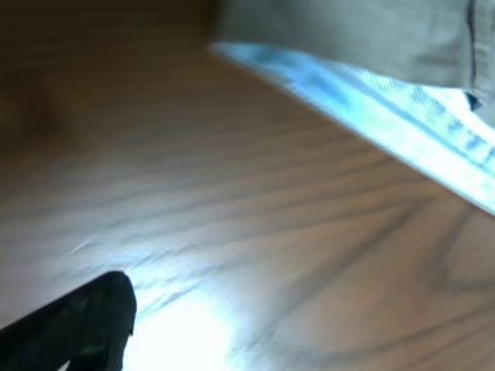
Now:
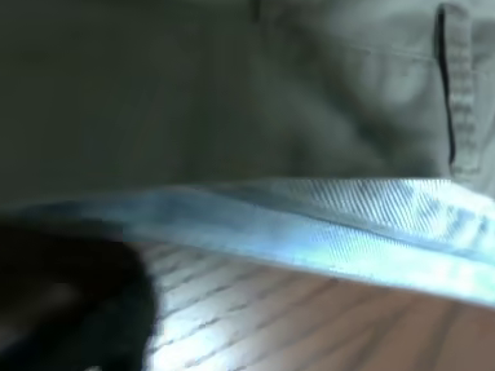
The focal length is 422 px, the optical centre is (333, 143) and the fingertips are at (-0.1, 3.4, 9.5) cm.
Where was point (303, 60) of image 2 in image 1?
[389, 8]
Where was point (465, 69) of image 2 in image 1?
[486, 30]
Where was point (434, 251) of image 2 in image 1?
[457, 154]
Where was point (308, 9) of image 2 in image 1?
out of view
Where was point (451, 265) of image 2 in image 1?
[468, 172]
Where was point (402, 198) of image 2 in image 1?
[439, 111]
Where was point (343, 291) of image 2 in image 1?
[390, 170]
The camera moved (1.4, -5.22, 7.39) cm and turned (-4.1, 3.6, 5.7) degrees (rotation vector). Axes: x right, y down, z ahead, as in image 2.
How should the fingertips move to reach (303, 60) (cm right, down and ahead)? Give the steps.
Same point in image 1: (389, 8)
Lens distortion: small
With the camera's turn undone = (389, 8) rotated by (4.1, -3.6, -5.7) degrees = (348, -29)
Disparity in y = -29 − 60 = -89 px
Pixels from centre = -29 − 143 = -172 px
Depth = (focal length × move down − pixels from centre × move ahead) ÷ disparity = (422 × (-5.22) − (-172) × 7.39) ÷ (-89) = (-2202.84 − (-1271.08)) ÷ (-89) = -931.76 ÷ (-89) = 10.5 cm
Right of the camera = (x − centre x) × depth ÷ focal length = (303 − 333) × 10.5 ÷ 422 = -0.7 cm
Down from the camera = (y − centre y) × depth ÷ focal length = (60 − 143) × 10.5 ÷ 422 = -2.1 cm
Offset = (right, down, depth) − fingertips = (-0.7, -2.1, 10.5) − (-0.1, 3.4, 9.5) = (-0.6, -5.5, 1.0) cm
Is that point where the fingertips would close? no
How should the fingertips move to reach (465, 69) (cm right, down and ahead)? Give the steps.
Same point in image 1: (486, 30)
Lens distortion: small
With the camera's turn undone = (486, 30) rotated by (4.1, -3.6, -5.7) degrees = (446, -14)
Disparity in y = -14 − 69 = -83 px
Pixels from centre = -14 − 143 = -157 px
Depth = (focal length × move down − pixels from centre × move ahead) ÷ disparity = (422 × (-5.22) − (-157) × 7.39) ÷ (-83) = (-2202.84 − (-1160.23)) ÷ (-83) = -1042.61 ÷ (-83) = 12.6 cm
Right of the camera = (x − centre x) × depth ÷ focal length = (465 − 333) × 12.6 ÷ 422 = 3.9 cm
Down from the camera = (y − centre y) × depth ÷ focal length = (69 − 143) × 12.6 ÷ 422 = -2.2 cm
Offset = (right, down, depth) − fingertips = (3.9, -2.2, 12.6) − (-0.1, 3.4, 9.5) = (4.0, -5.6, 3.1) cm
Is that point where the fingertips would close? no
